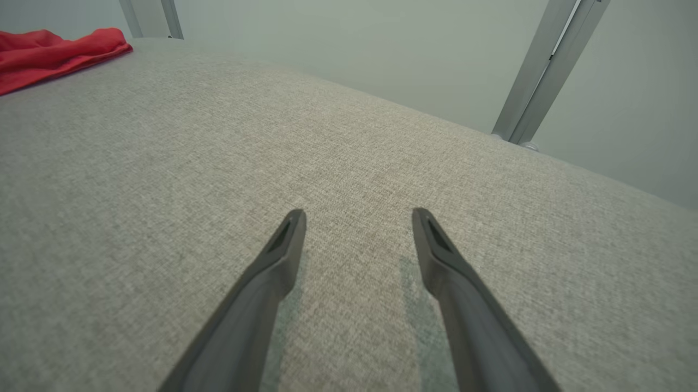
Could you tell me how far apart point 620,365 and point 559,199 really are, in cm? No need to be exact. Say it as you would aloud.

Nine centimetres.

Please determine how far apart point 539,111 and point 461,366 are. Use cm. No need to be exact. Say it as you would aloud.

Fifty-three centimetres.

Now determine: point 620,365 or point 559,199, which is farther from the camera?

Point 559,199.

